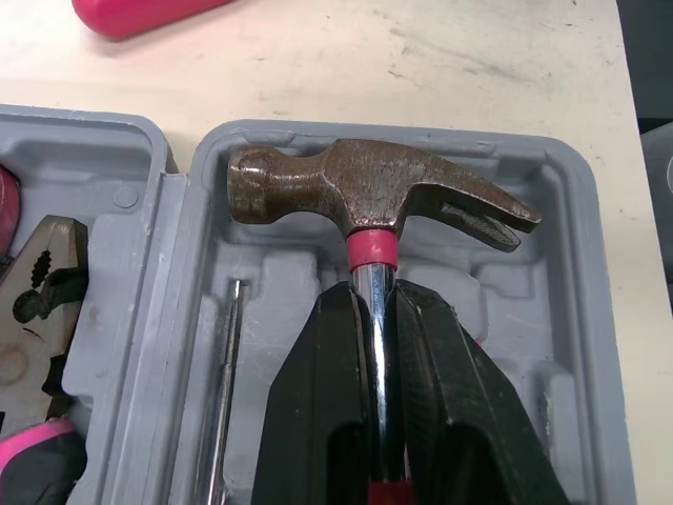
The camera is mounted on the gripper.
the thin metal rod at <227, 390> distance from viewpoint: 110 millimeters
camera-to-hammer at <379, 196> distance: 98 millimeters
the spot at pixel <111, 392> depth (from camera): 106 millimeters
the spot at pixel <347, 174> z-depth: 100 millimeters
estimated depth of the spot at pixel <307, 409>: 61 millimeters
